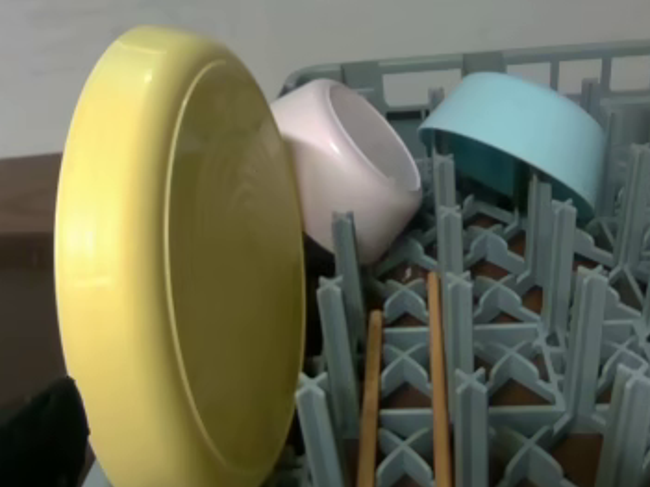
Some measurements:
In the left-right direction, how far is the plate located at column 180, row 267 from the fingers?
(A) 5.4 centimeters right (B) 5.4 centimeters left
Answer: B
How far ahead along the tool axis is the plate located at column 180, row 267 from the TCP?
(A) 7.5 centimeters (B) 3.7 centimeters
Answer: A
